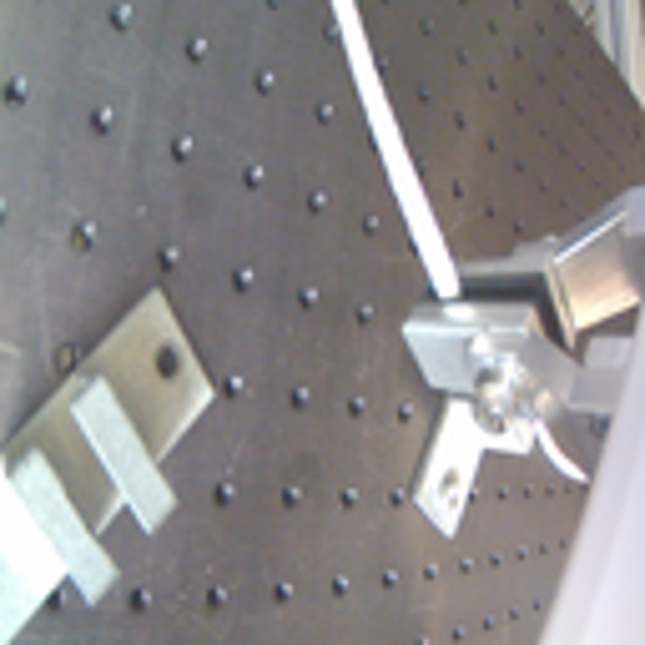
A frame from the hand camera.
Of the two, the surface at (254, 304) and the surface at (103, 32), the farther is the surface at (254, 304).
The depth gap between the surface at (158, 244) and the farther surface at (597, 47) is 0.180 m.
The surface at (264, 42) lies at roughly 0.164 m from the camera.
The Euclidean distance from the surface at (254, 304) to the surface at (269, 284) measures 0.007 m.
